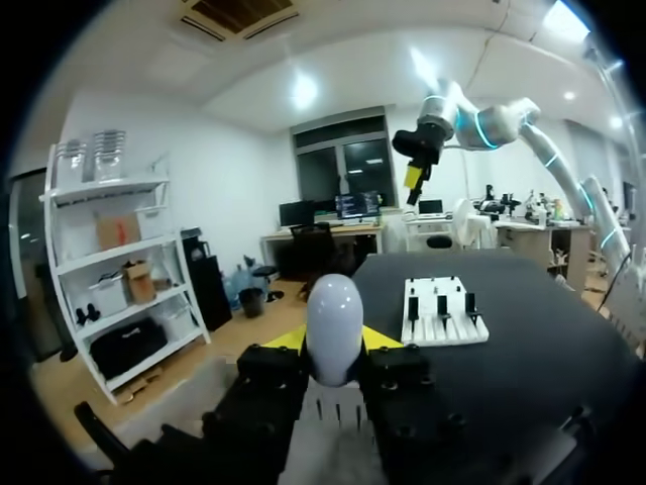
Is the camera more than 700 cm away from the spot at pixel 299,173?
nope
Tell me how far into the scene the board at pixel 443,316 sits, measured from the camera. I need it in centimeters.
33 cm
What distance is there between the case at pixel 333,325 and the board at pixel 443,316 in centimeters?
33 cm
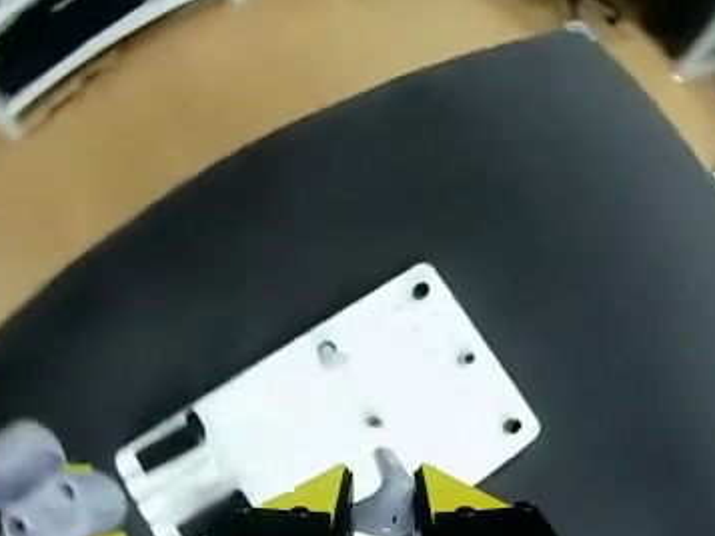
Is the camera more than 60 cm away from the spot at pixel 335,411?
nope
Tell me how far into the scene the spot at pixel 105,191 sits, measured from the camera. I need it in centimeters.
124 cm
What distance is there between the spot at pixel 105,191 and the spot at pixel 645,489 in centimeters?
155 cm
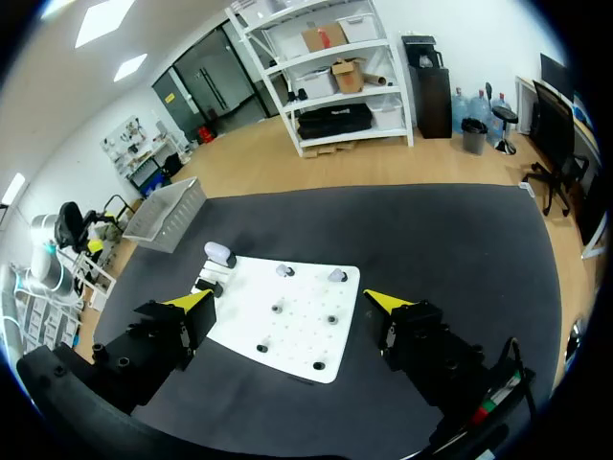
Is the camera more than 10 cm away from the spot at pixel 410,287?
yep
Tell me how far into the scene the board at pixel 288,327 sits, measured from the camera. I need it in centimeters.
25 cm
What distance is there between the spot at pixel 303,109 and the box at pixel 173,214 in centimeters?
202 cm
